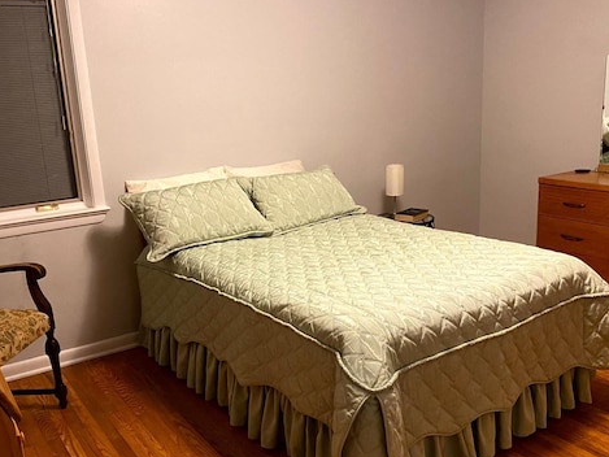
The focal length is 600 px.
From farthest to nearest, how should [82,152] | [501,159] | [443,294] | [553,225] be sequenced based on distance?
[501,159] → [553,225] → [82,152] → [443,294]

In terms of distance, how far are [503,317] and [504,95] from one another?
2.83m

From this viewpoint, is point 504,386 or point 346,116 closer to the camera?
point 504,386

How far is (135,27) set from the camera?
3162mm

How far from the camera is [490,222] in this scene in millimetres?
4893

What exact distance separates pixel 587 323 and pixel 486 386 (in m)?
0.65

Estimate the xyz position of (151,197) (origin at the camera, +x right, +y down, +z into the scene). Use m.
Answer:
(-0.77, -0.15, 3.01)

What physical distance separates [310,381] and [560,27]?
3281 millimetres

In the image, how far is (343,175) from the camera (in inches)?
162

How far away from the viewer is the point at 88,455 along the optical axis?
2396 millimetres

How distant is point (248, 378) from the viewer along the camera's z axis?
2.38m

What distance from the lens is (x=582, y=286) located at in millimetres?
2506

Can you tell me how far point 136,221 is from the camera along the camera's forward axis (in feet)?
10.0

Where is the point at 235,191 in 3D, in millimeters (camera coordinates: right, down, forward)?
(-364, -195, 3186)

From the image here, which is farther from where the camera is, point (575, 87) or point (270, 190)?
point (575, 87)

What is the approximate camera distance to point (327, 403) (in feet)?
6.46

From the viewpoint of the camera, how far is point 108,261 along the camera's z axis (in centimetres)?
328

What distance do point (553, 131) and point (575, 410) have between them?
7.66 ft

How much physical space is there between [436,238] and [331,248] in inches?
20.4

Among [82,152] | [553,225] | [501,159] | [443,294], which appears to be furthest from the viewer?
[501,159]

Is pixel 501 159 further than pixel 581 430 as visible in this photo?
Yes

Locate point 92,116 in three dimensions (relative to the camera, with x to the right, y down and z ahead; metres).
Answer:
(-1.09, -0.58, 3.10)

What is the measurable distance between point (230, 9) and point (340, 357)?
232 centimetres
